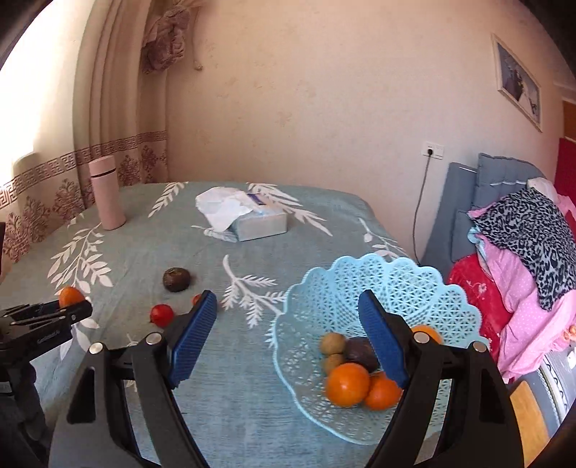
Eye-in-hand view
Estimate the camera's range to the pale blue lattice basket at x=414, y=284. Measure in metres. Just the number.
0.238

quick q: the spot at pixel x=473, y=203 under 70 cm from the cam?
no

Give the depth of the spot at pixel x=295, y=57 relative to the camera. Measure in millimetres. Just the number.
833

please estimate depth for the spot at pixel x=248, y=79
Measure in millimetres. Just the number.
882

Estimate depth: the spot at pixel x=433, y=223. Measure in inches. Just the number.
51.1

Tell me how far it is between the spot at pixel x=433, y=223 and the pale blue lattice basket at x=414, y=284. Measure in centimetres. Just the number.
138.5

